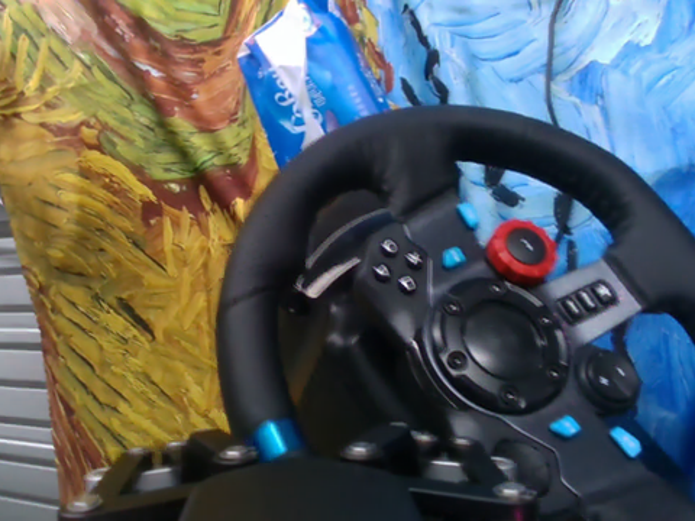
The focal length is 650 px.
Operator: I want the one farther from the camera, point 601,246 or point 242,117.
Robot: point 242,117
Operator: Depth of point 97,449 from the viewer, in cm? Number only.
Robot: 59.6
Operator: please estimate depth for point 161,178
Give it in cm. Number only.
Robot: 57.6
